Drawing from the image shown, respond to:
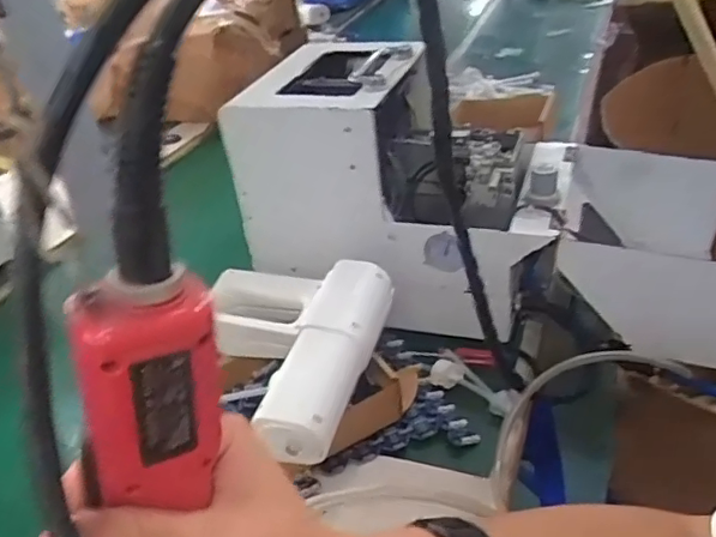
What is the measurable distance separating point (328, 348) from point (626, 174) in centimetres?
48.3

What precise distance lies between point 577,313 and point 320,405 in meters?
0.35

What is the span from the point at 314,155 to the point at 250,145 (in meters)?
0.07

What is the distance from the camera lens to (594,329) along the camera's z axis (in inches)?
30.11

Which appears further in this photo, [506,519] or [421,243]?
[421,243]

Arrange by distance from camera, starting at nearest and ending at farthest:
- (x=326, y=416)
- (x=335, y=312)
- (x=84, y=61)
(x=84, y=61)
(x=326, y=416)
(x=335, y=312)

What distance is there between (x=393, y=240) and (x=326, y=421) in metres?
0.25

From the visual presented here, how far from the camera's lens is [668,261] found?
2.142 feet

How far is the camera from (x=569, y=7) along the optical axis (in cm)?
233.6

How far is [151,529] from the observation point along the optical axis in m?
0.20

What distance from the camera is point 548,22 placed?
2193 mm

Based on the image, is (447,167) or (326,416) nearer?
(447,167)

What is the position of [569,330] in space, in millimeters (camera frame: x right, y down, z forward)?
(242, 71, 769)

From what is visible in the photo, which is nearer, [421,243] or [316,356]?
[316,356]

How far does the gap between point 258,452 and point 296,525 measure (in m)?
0.03

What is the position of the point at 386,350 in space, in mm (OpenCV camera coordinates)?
(32, 92, 753)

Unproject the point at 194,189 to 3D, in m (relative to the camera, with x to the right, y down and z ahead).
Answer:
(-0.344, -0.166, 1.415)

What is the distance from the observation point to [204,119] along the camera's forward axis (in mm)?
1520

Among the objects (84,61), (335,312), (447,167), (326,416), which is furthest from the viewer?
(335,312)

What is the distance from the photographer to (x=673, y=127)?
70.40 inches

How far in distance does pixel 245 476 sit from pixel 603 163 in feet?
2.35

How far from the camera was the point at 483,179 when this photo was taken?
67.9cm

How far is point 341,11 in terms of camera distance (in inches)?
97.21
